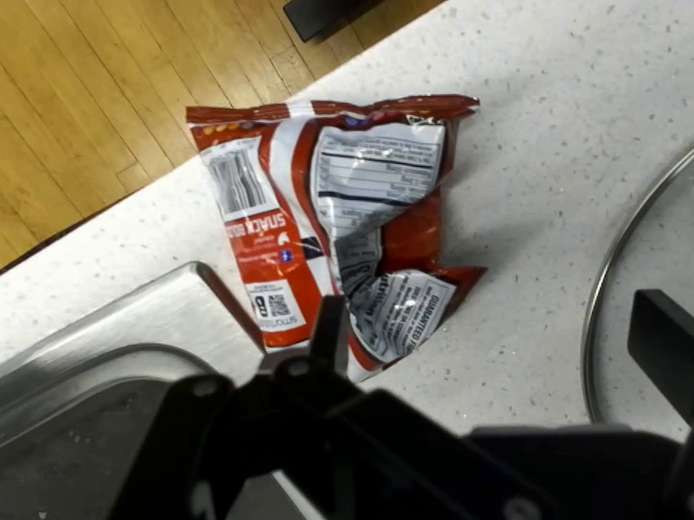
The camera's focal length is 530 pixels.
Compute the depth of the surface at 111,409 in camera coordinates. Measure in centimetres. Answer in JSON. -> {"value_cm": 30.7}
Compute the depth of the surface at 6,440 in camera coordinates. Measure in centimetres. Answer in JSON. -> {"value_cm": 31.3}
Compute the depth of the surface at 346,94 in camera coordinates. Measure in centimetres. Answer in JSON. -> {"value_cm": 25.1}
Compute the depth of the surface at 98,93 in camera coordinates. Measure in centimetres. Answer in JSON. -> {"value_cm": 111.2}
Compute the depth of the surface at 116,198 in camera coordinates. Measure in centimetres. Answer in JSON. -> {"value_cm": 117.5}
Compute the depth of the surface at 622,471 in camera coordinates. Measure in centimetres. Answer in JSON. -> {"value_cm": 8.1}
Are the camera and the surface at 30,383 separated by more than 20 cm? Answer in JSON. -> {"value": true}
